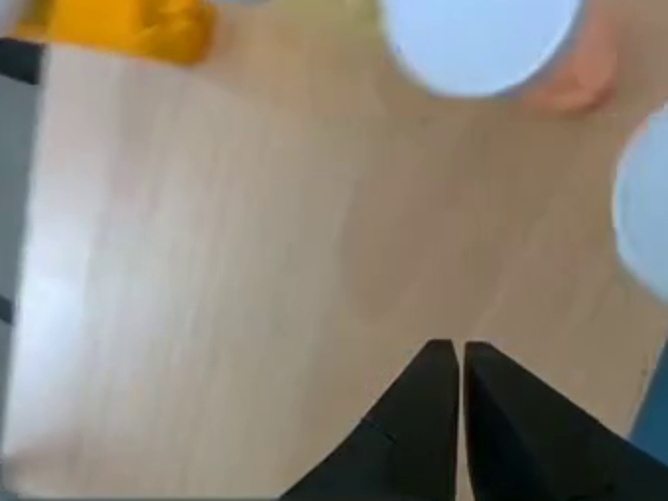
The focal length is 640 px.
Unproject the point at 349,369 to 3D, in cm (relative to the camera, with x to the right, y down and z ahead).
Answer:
(0.4, 3.1, 16.7)

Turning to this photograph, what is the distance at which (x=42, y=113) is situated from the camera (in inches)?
8.35

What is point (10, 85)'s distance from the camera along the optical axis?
1.704 metres

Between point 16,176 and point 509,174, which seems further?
point 16,176

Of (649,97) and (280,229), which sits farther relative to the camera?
(280,229)

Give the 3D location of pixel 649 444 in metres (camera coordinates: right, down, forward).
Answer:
(0.069, 0.043, 0.133)

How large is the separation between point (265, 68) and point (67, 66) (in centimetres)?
7.3

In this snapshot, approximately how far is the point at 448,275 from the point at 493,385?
0.068 m

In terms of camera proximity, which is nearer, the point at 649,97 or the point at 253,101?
the point at 649,97

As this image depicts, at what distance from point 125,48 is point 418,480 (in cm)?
13.7

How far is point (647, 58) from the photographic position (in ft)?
0.401

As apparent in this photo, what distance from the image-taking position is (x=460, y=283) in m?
0.148

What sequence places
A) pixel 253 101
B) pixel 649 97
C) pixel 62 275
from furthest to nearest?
pixel 62 275 > pixel 253 101 > pixel 649 97

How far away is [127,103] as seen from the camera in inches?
7.64

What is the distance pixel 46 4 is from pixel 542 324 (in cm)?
12.3

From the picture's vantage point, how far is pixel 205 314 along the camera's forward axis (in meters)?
0.189

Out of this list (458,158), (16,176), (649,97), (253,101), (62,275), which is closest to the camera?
(649,97)

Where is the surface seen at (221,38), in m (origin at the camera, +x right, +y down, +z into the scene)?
(-0.029, -0.056, 0.174)

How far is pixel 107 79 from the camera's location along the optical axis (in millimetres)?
197

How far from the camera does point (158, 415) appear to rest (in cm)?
20.4

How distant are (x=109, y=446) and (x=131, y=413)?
1.7 centimetres

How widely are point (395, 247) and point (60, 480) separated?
156 millimetres

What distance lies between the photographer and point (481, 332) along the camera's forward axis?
14.7 cm
